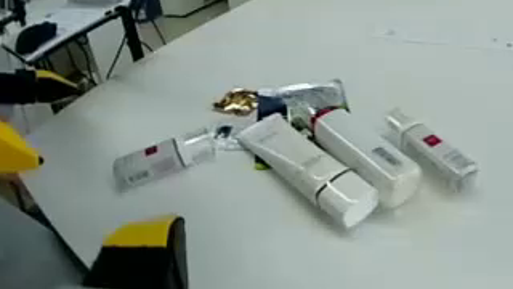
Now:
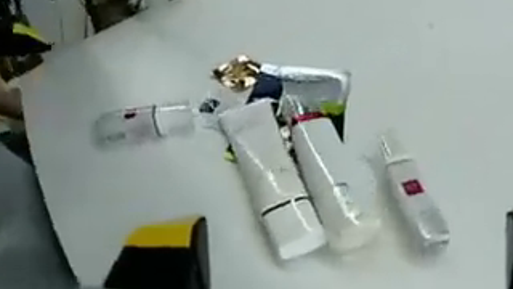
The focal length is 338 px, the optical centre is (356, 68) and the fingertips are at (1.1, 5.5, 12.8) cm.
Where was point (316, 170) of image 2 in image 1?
[348, 150]
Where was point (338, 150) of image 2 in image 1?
[359, 131]
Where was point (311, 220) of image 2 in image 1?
[357, 190]
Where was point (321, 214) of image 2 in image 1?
[369, 179]
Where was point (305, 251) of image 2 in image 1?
[364, 215]
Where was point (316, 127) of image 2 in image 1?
[335, 118]
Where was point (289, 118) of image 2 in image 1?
[306, 118]
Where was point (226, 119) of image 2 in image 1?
[245, 137]
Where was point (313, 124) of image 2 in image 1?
[331, 116]
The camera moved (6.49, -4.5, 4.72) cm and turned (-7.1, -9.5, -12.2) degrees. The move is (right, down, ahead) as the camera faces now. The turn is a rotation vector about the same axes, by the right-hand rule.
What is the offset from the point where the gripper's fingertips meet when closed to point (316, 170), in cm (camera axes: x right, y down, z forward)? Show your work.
Same point in image 1: (348, 150)
Lens distortion: small
Without the rotation = (348, 150) rotated by (7.1, 9.5, 12.2) degrees = (391, 110)
Disparity in x = 391 - 316 = 75 px
Pixels from centre = 391 - 356 = 35 px
Depth = (focal length * move right - pixels from centre * move ahead) / disparity = (338 * 6.49 - 35 * 4.72) / 75 = (2193.62 - 165.2) / 75 = 2028.42 / 75 = 27.0 cm
Right of the camera: about -3.3 cm
Down from the camera: about 8.5 cm
From the fingertips = (right, down, depth) - fingertips = (-3.3, 8.5, 27.0) - (1.1, 5.5, 12.8) = (-4.4, 3.0, 14.2) cm
Between the fingers? no
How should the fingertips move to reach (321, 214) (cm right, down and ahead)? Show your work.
Same point in image 1: (369, 179)
Lens distortion: significant, but it mostly cancels in the depth
Without the rotation = (369, 179) rotated by (7.1, 9.5, 12.2) degrees = (405, 142)
Disparity in x = 405 - 321 = 84 px
Pixels from centre = 405 - 356 = 49 px
Depth = (focal length * move right - pixels from centre * move ahead) / disparity = (338 * 6.49 - 49 * 4.72) / 84 = (2193.62 - 231.28) / 84 = 1962.34 / 84 = 23.4 cm
Right of the camera: about -2.6 cm
Down from the camera: about 10.8 cm
From the fingertips = (right, down, depth) - fingertips = (-2.6, 10.8, 23.4) - (1.1, 5.5, 12.8) = (-3.7, 5.3, 10.6) cm
Between the fingers? no
